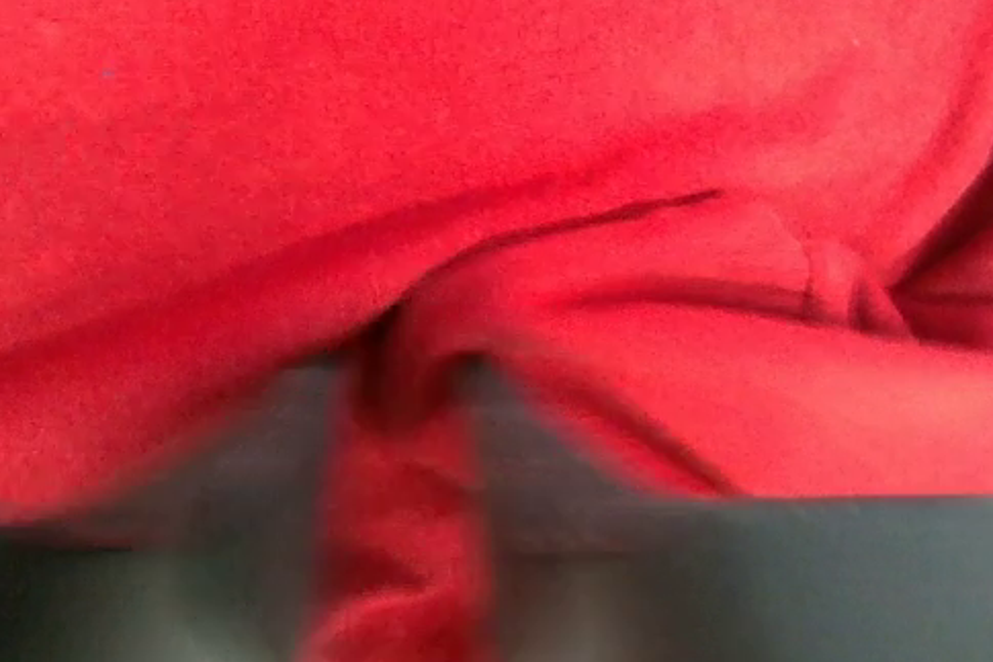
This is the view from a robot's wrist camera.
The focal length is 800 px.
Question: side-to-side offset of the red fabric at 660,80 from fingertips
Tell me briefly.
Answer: Roughly 4.9 centimeters right for the red fabric at 660,80.

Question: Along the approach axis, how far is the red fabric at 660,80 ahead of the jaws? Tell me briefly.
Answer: Roughly 4.1 centimeters ahead of the tips.

